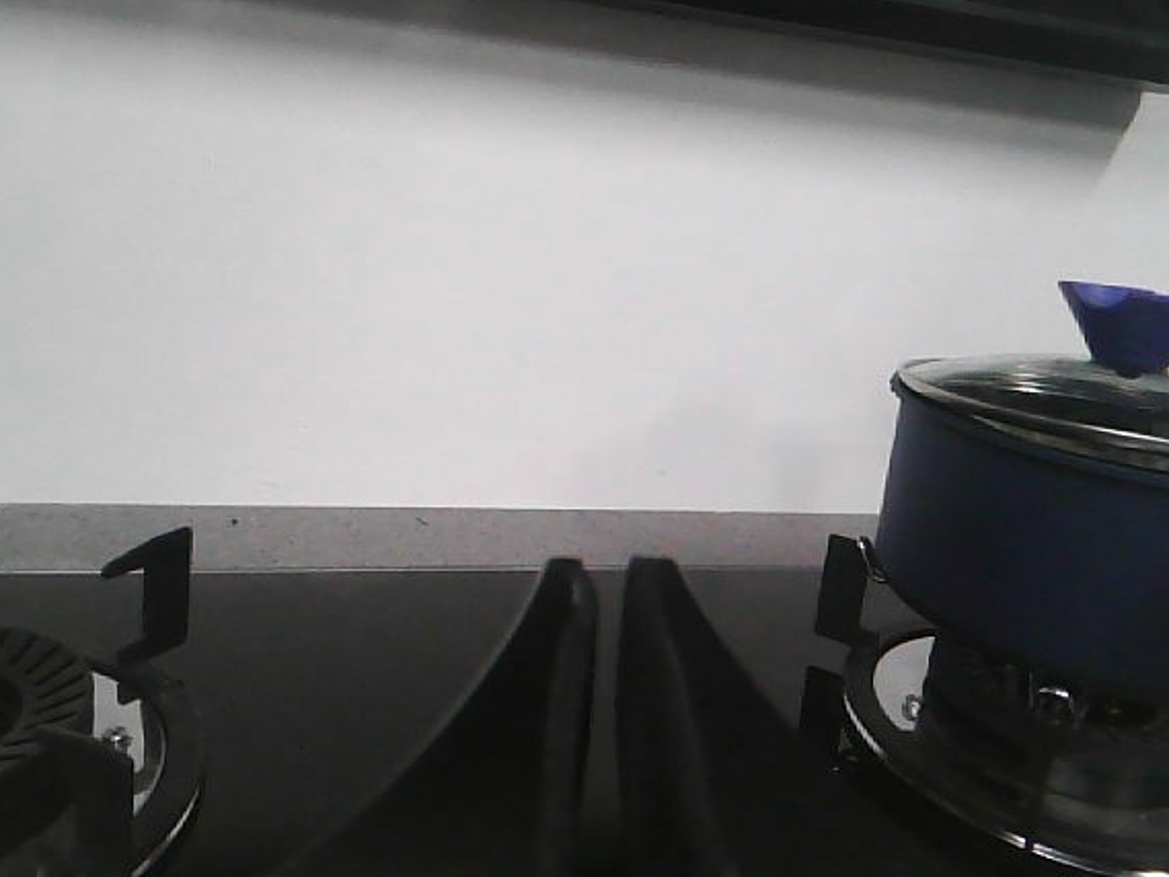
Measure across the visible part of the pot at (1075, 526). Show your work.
True size ≈ 14.7 cm
Edge pixels: (1072, 282), (1072, 687)
Apparent size = 687 - 282 = 405 px
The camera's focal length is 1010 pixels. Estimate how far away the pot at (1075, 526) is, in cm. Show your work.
Distance = focal length · true size / apparent size = 1010 · 14.7 / 405 = 36.7 cm
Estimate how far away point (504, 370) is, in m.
0.606
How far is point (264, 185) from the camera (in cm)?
54.5
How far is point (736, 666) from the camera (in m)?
0.087
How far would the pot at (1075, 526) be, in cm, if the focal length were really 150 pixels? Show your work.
Distance = focal length · true size / apparent size = 150 · 14.7 / 405 = 5.4 cm
